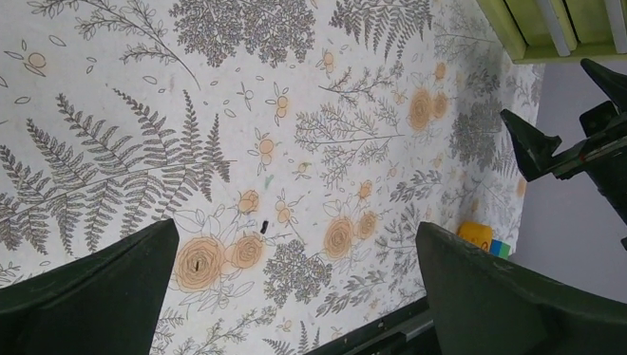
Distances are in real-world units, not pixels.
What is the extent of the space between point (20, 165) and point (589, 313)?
23.9cm

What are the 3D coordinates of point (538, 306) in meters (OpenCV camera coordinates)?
(0.041, 0.024, 0.075)

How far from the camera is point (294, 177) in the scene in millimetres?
338

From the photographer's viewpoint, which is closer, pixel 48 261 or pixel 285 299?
pixel 48 261

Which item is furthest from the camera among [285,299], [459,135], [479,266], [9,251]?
[459,135]

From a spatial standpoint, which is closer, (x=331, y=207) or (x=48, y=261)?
(x=48, y=261)

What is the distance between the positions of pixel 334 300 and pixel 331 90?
0.202m

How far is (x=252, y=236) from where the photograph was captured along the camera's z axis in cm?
31.7

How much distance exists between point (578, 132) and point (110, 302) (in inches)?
30.77

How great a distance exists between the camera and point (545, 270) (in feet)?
2.488

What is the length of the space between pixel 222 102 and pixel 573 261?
71.2cm

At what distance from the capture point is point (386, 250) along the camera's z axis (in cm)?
45.0

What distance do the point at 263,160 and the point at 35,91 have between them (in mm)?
154

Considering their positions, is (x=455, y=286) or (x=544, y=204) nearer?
(x=455, y=286)

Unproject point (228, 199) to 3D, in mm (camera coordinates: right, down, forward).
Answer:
(-62, 16, 295)

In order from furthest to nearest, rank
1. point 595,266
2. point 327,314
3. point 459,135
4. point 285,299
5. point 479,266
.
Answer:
1. point 595,266
2. point 459,135
3. point 327,314
4. point 285,299
5. point 479,266

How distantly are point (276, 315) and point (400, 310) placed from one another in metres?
0.209

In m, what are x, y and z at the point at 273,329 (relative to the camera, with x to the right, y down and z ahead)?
(-0.035, 0.131, 0.350)

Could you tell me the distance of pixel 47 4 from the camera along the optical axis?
20.0 centimetres

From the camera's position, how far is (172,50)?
0.249m

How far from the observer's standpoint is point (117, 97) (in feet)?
0.756

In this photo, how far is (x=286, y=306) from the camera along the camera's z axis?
1.168 feet

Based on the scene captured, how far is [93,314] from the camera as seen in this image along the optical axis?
8.9 cm
